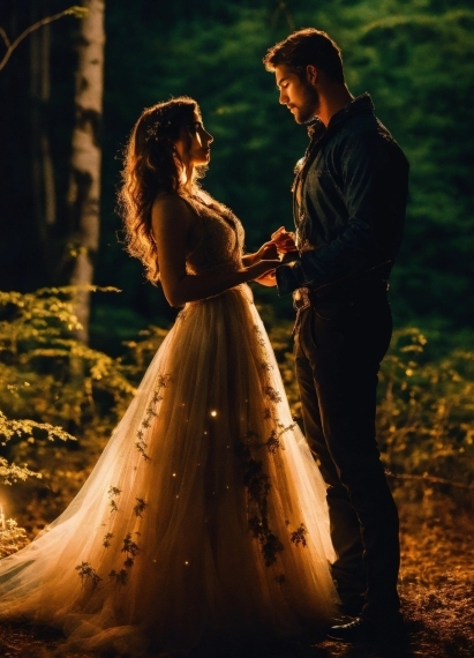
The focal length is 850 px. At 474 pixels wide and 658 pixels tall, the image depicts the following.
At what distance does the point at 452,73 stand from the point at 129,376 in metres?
5.60

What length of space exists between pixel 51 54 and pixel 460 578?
1454 centimetres

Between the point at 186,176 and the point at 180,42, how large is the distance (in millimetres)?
8444

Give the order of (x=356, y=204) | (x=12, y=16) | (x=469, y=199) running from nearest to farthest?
(x=356, y=204)
(x=469, y=199)
(x=12, y=16)

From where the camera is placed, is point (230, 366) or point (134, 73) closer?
point (230, 366)

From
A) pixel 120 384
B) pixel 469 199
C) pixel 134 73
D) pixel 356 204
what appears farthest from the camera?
pixel 134 73

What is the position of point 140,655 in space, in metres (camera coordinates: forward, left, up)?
(3.83, 0.43, -1.43)

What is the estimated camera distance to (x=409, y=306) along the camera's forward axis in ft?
37.5

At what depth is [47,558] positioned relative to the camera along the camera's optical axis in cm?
452

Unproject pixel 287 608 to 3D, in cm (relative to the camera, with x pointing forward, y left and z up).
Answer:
(410, -24, -132)

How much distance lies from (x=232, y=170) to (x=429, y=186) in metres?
2.70

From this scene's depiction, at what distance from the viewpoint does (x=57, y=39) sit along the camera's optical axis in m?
16.6

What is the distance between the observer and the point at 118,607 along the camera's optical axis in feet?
13.5

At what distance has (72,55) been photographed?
17010 mm

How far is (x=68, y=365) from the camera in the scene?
745 centimetres

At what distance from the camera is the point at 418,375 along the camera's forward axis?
791 cm

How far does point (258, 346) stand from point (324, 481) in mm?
790

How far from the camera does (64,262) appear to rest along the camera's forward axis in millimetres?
7807

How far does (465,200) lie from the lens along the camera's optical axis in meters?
10.4

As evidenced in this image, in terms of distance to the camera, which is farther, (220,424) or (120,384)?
(120,384)

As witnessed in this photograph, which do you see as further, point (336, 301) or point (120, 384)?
point (120, 384)

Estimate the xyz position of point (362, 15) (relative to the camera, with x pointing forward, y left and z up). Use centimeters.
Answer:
(1079, -163, 405)

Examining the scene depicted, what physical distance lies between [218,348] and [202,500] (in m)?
0.74
